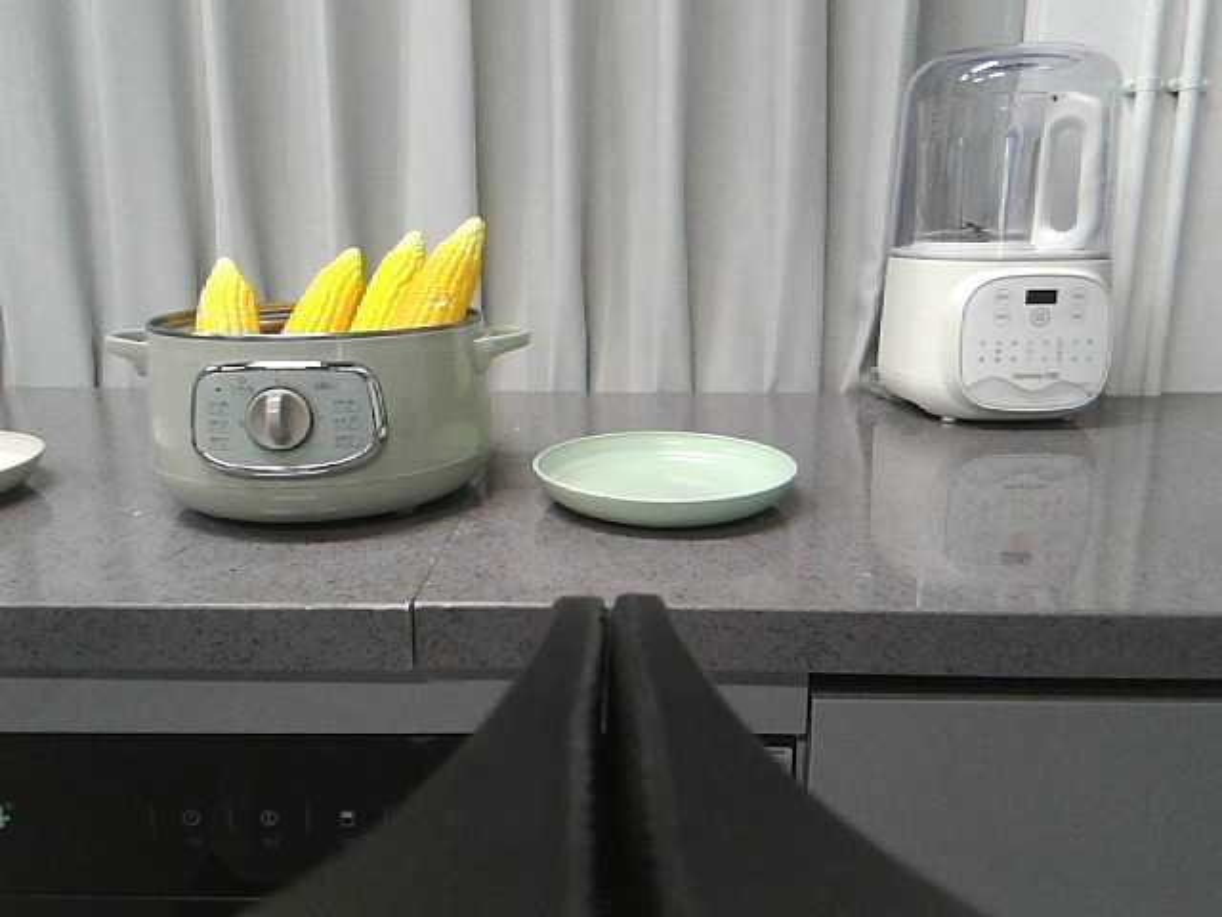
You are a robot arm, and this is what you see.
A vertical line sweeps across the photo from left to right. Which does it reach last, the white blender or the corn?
the white blender
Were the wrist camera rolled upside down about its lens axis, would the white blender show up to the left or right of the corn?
left
